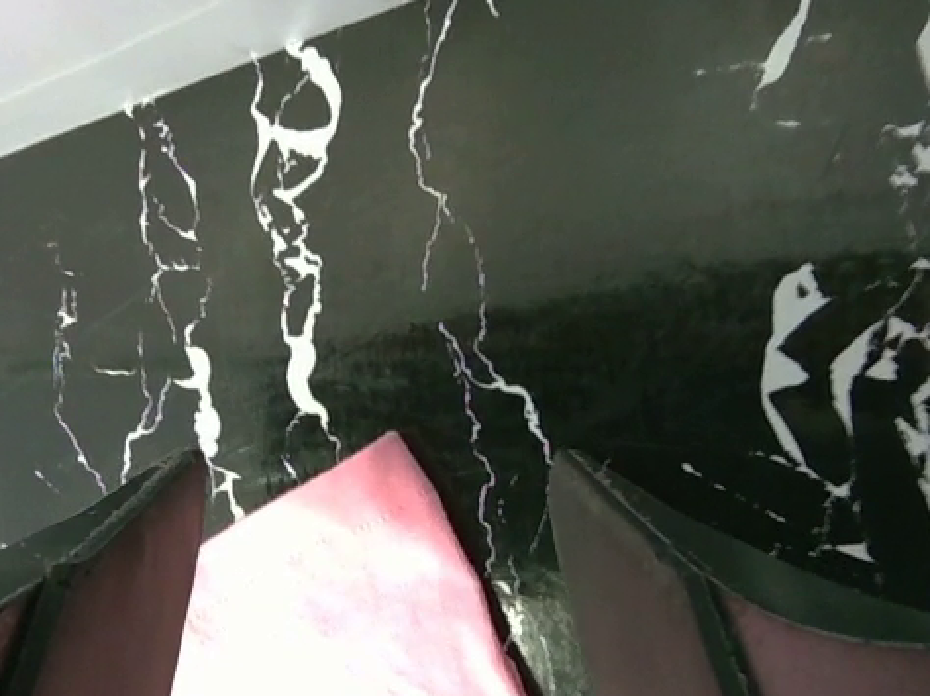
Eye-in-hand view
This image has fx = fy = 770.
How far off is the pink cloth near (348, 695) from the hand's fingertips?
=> Around 65 millimetres
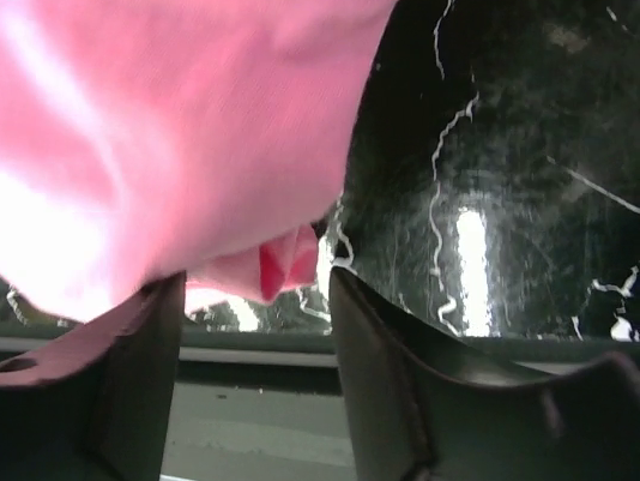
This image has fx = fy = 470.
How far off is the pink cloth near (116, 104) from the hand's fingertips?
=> Around 70 millimetres
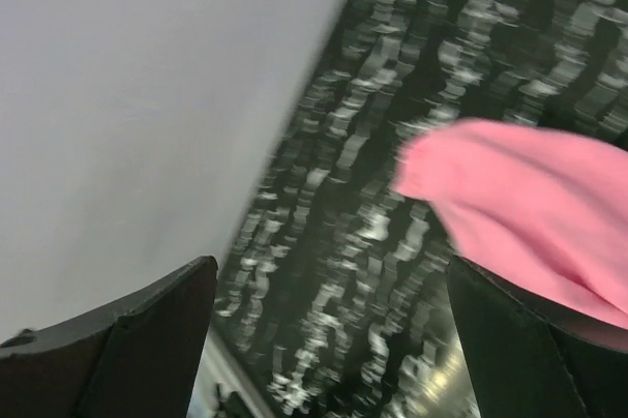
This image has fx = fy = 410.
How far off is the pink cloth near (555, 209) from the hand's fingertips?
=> Around 300 millimetres
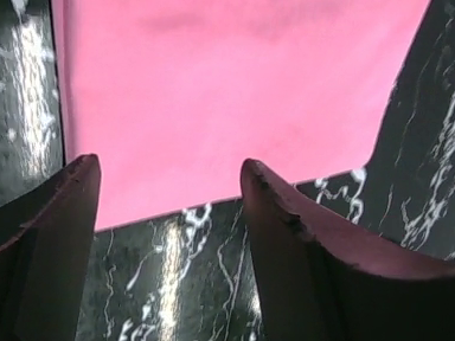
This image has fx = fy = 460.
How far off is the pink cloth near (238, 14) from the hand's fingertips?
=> Around 150 millimetres
